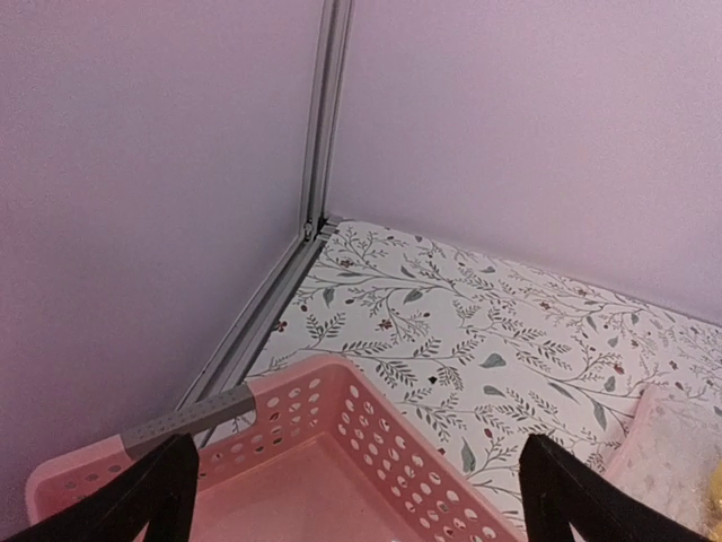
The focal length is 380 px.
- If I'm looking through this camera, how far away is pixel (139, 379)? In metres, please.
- 0.24 m.
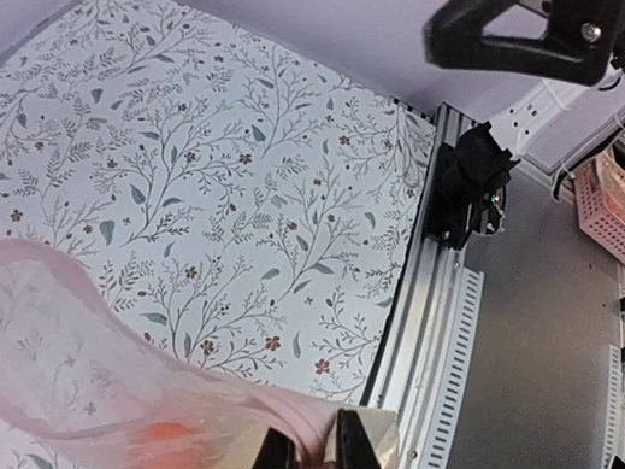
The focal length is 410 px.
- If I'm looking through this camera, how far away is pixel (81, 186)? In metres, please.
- 0.46 m.
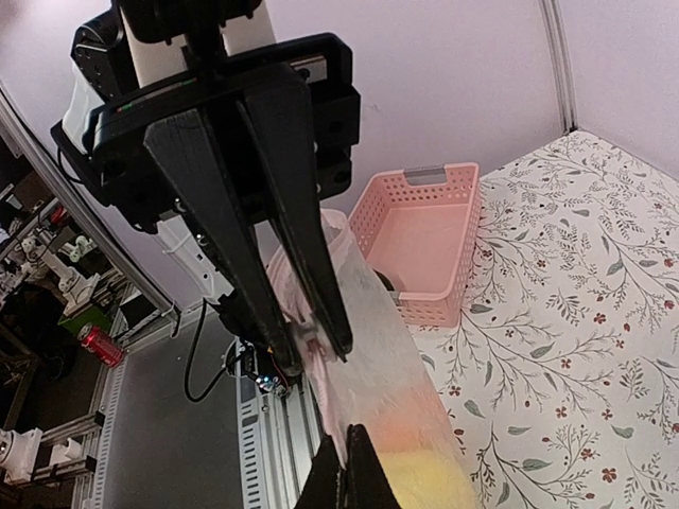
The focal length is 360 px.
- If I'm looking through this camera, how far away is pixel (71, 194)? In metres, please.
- 0.56 m.
